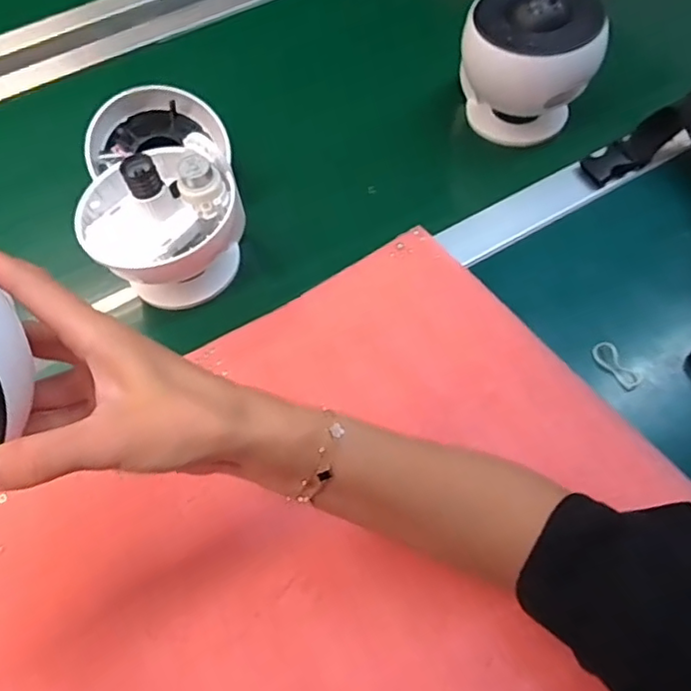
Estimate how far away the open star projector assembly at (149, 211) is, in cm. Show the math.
Edges: (162, 85), (162, 310)
Real span ≈ 18.3 cm
Apparent span = 310 - 85 = 225 px
Focal length ≈ 590 px
Distance from the camera = focal length * real span / apparent span = 590 * 18.3 / 225 = 48.0 cm
